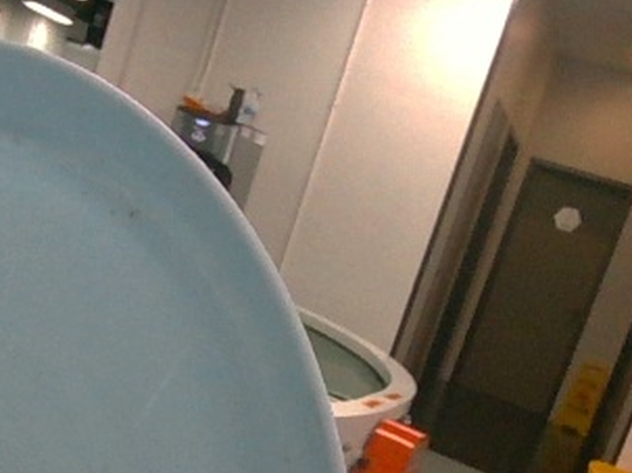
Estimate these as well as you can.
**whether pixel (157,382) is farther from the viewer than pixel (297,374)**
Yep.

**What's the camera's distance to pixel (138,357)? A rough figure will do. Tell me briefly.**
5 inches or so.

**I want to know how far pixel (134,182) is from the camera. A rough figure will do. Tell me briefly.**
Roughly 5 inches from the viewpoint.

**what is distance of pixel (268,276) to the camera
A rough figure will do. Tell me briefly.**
Roughly 4 inches from the viewpoint.

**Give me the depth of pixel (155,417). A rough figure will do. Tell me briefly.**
About 5 inches from the camera.

